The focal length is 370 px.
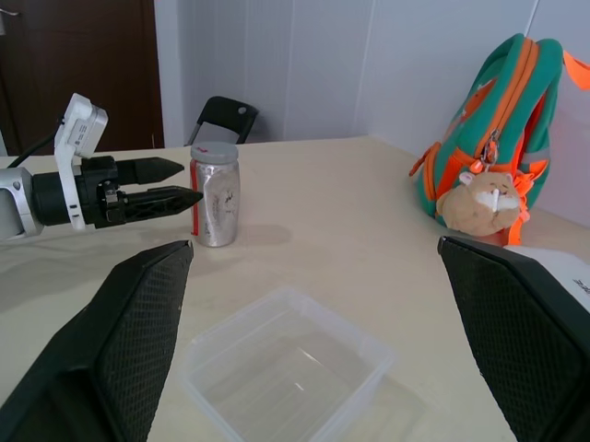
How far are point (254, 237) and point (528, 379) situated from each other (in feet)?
1.263

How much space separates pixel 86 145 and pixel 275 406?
10.09 inches

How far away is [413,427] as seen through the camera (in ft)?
0.787

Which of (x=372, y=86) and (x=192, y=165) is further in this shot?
(x=372, y=86)

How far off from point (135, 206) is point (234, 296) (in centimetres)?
12.3

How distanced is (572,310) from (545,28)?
0.675 metres

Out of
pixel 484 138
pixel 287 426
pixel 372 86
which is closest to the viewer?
pixel 287 426

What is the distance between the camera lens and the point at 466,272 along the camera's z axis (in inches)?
3.51

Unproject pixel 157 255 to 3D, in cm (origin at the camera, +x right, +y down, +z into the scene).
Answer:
(-3.1, 0.9, 8.4)

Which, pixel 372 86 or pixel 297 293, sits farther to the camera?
pixel 372 86

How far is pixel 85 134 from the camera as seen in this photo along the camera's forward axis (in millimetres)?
296

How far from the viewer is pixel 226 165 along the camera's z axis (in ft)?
1.262

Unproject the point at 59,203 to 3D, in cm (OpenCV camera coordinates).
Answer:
(-20.1, -1.1, 31.0)

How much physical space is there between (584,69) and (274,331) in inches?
21.23

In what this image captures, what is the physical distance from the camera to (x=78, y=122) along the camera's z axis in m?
0.288

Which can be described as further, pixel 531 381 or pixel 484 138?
pixel 484 138

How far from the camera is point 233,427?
0.230 meters

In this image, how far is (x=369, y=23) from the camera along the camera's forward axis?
2.768ft

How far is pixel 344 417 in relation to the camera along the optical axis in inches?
9.44

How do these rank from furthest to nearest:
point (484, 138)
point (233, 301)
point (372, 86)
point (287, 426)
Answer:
1. point (372, 86)
2. point (484, 138)
3. point (233, 301)
4. point (287, 426)

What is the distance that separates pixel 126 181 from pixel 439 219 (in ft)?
1.331

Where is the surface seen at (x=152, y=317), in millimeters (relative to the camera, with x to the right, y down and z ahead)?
(-28, 20, 72)

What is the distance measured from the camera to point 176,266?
90 millimetres
